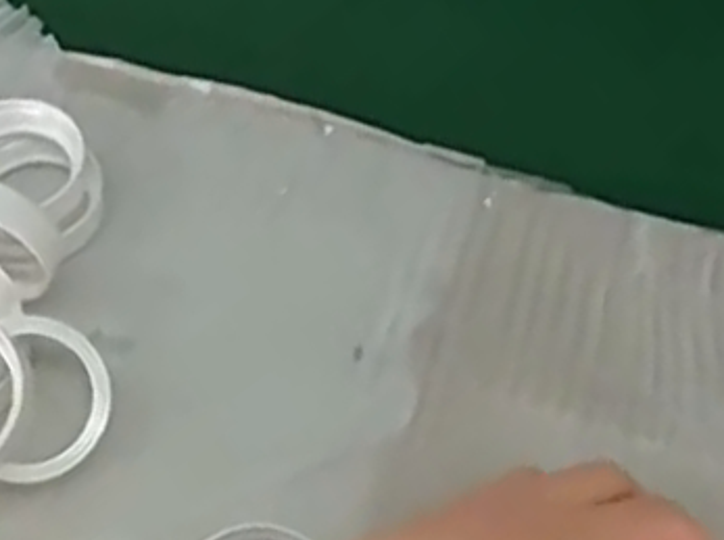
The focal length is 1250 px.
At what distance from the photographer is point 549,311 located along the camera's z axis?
0.440 m

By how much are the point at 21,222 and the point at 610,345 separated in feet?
0.682

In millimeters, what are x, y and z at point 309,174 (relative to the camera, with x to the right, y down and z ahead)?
(-20, -37, 475)

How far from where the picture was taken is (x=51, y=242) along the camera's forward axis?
1.435ft

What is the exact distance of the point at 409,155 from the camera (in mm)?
488

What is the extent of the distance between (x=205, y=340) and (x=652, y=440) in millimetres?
153

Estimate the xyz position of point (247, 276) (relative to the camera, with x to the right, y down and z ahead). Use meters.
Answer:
(-0.041, 0.002, 0.448)

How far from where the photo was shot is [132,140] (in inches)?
18.99

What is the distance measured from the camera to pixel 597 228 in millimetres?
467

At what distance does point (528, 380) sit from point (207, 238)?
128 millimetres

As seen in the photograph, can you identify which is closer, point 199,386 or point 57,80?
point 199,386

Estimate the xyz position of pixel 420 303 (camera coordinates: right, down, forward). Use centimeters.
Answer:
(2.0, 1.2, 43.9)

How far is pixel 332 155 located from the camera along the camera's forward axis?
48.3 cm

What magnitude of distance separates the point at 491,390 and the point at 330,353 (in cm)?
5.6

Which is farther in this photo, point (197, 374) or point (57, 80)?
point (57, 80)

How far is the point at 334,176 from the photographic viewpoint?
1.558 feet

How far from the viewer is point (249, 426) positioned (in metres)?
0.415

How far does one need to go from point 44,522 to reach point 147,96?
18.1 cm

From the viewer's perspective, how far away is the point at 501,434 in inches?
16.29

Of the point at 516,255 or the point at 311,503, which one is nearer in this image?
the point at 311,503

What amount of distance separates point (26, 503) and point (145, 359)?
0.205 feet
